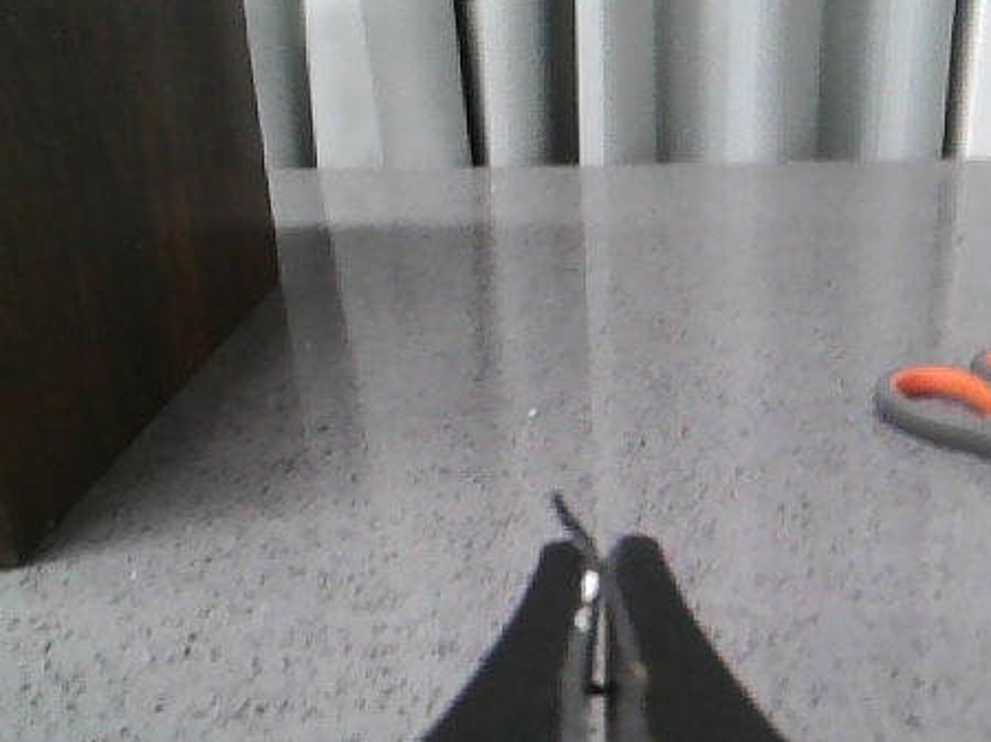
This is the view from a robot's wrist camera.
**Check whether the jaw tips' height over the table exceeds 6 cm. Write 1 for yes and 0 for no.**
1

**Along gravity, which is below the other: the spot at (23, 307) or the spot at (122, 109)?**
the spot at (23, 307)

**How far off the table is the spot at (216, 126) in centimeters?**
8.9 cm

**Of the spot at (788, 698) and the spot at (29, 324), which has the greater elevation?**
the spot at (29, 324)

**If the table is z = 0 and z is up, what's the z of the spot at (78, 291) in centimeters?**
6.3 cm

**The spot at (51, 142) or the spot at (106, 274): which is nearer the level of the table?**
the spot at (106, 274)

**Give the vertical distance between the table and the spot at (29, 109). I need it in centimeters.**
12.0 cm

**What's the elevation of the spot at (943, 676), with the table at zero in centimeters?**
0.0 cm

